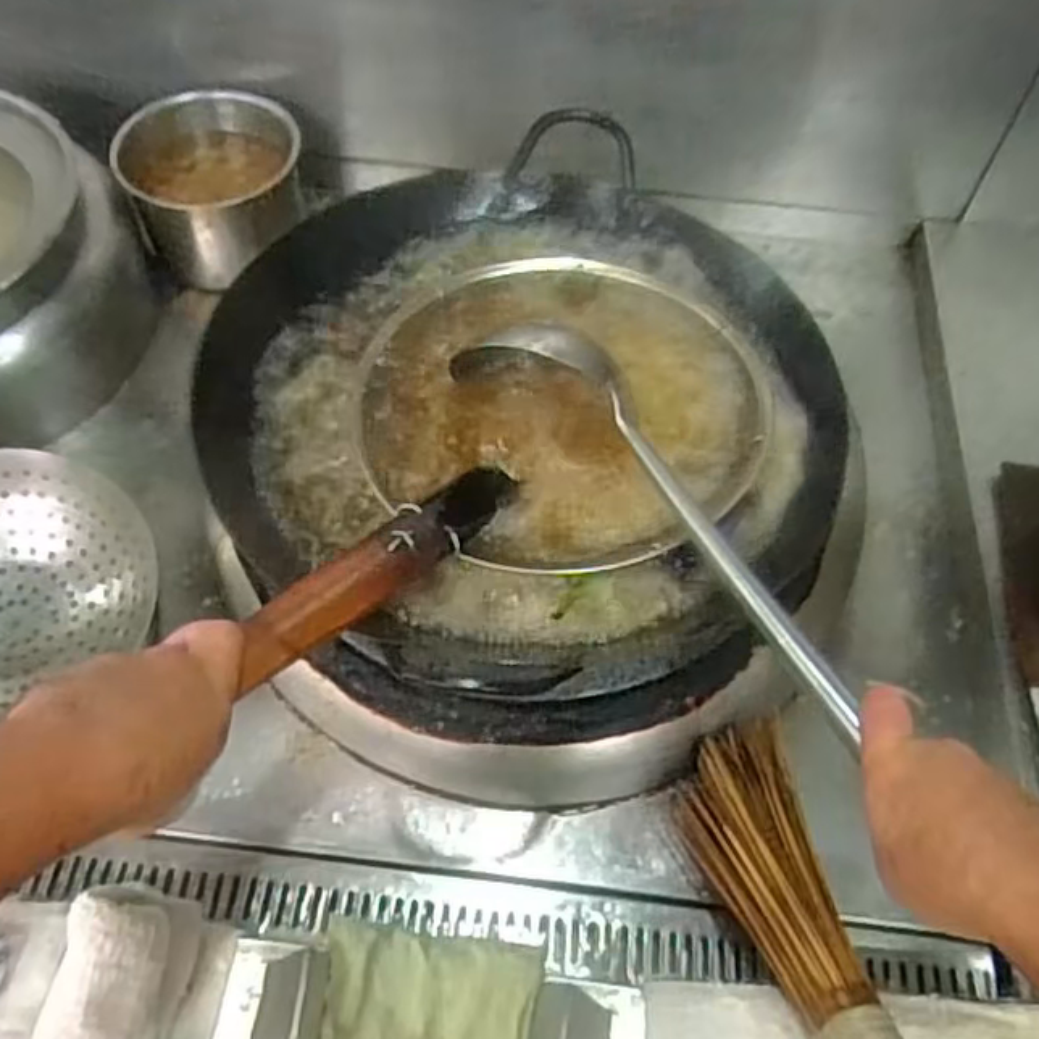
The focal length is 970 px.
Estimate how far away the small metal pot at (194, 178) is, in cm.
96.1
